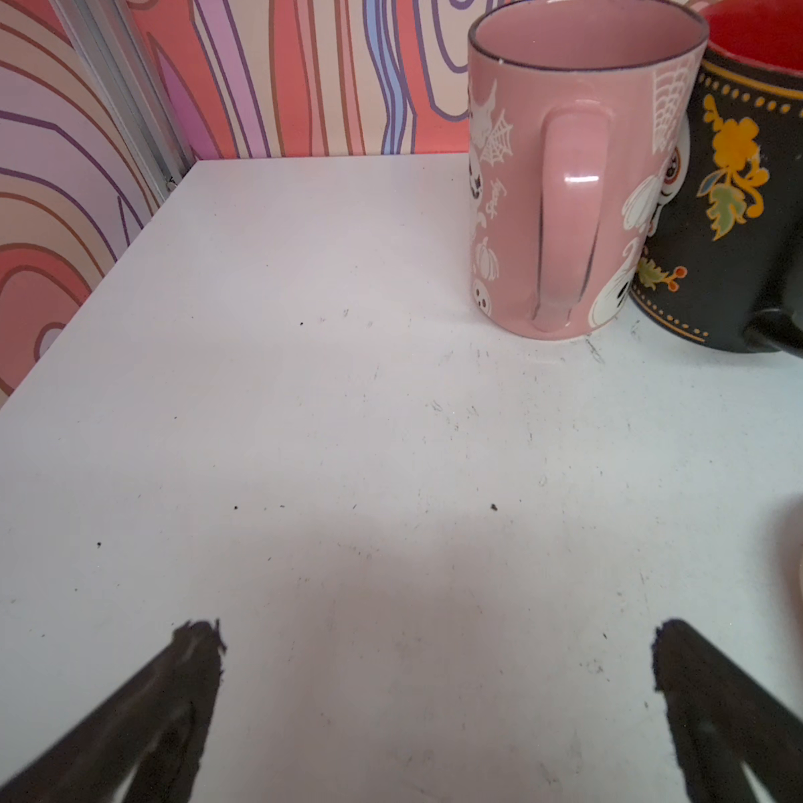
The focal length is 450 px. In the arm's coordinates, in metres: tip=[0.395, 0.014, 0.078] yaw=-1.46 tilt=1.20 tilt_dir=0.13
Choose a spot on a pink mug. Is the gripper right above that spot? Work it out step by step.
Pink mug: at (583, 71)
Spot straight below the gripper: (444, 713)
Error right in the image ~ 0.051 m
Error up in the image ~ 0.139 m
Image right, in the arm's axes = (cos(yaw), sin(yaw)) = (cos(-1.46), sin(-1.46)) = (0.111, -0.994)
Image up, in the arm's axes = (-sin(yaw), cos(yaw)) = (0.994, 0.111)
Move = error right * image right + error up * image up = 0.051 * (0.111, -0.994) + 0.139 * (0.994, 0.111) = (0.144, -0.035) m
Target = tip + move = (0.395, 0.014) + (0.144, -0.035) = (0.539, -0.021) m
Length of the move = sqrt(0.144**2 + (-0.035)**2) = 0.148 m
Lined up (within 0.02 m)? 0.148 >= 0.02, so no
